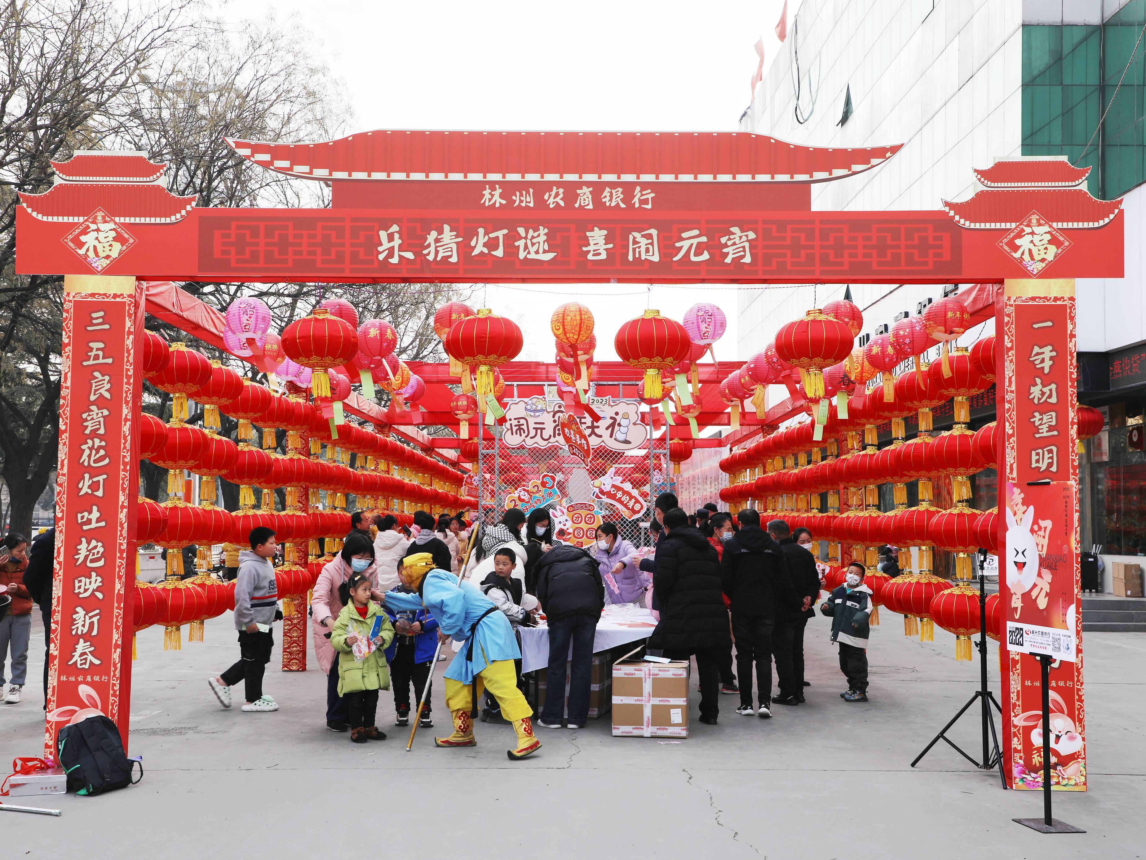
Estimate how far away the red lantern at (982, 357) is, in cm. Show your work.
Opposite edges: (991, 335), (991, 380)
Physical size ~ 34.6 cm
Size in pixels = 380 - 335 = 45 px
Focal length ~ 940 px
Distance = focal length * physical size / size in pixels = 940 * 34.6 / 45 = 722.8 cm
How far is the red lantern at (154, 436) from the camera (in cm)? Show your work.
Opposite edges: (150, 414), (148, 458)
Physical size ~ 35.6 cm
Size in pixels = sqrt((150 - 148)**2 + (458 - 414)**2) = 44 px
Distance = focal length * physical size / size in pixels = 940 * 35.6 / 44 = 760.5 cm
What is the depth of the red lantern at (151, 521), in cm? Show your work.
Opposite edges: (142, 496), (140, 546)
Physical size ~ 38.4 cm
Size in pixels = sqrt((142 - 140)**2 + (546 - 496)**2) = 50 px
Distance = focal length * physical size / size in pixels = 940 * 38.4 / 50 = 721.9 cm
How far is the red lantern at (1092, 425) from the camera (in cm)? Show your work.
Opposite edges: (1081, 404), (1081, 441)
Physical size ~ 29.3 cm
Size in pixels = 441 - 404 = 37 px
Distance = focal length * physical size / size in pixels = 940 * 29.3 / 37 = 744.4 cm
